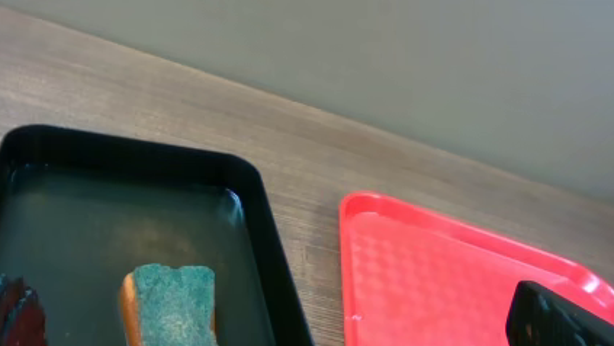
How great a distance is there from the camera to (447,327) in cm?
37.7

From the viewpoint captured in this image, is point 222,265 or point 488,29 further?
point 488,29

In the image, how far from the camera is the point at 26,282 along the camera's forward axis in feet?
0.87

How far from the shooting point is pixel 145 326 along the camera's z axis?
0.826 feet

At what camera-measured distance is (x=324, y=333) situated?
1.068 feet

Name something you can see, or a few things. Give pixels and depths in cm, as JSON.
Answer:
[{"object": "green-and-orange sponge", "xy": [179, 330], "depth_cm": 25.3}, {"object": "smaller black tray", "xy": [86, 207], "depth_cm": 32.9}]

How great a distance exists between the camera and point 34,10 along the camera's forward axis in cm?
54.4

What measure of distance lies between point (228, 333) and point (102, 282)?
3.30 inches

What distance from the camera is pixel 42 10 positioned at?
544mm

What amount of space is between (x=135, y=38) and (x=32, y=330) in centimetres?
54.5

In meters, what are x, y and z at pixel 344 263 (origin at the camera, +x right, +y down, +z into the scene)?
(0.028, 0.070, 0.374)

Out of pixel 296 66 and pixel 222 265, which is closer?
pixel 222 265

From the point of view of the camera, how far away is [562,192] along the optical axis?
2.316 ft

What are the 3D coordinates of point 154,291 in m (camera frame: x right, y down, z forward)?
(-0.087, 0.067, 0.269)

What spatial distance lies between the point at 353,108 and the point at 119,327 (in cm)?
44.7

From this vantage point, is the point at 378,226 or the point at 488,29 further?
the point at 488,29

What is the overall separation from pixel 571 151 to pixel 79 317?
68.0cm

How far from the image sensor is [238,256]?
0.35 m
